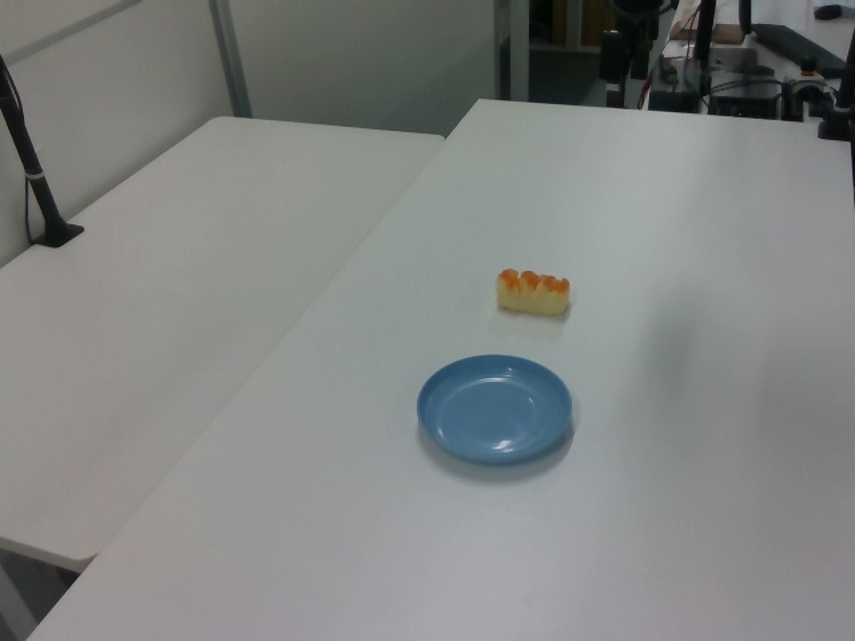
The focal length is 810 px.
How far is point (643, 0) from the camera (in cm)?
96.9
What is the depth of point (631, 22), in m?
0.990
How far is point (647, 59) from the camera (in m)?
1.086
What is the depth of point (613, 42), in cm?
97.8
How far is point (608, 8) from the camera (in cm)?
99.4
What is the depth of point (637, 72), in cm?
110.4
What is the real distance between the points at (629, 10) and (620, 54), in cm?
5.3
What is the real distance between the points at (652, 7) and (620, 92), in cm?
10.6
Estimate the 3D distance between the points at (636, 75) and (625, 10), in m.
0.142
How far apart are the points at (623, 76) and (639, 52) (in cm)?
10.1
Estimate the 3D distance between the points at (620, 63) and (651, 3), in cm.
7.6
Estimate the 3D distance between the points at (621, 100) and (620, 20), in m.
0.098
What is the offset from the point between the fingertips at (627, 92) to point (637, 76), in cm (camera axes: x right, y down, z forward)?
2.1, -2.9, 2.6
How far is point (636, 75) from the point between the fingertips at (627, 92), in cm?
4.4
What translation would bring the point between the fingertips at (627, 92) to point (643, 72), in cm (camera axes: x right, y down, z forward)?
2.6, -3.2, 1.9
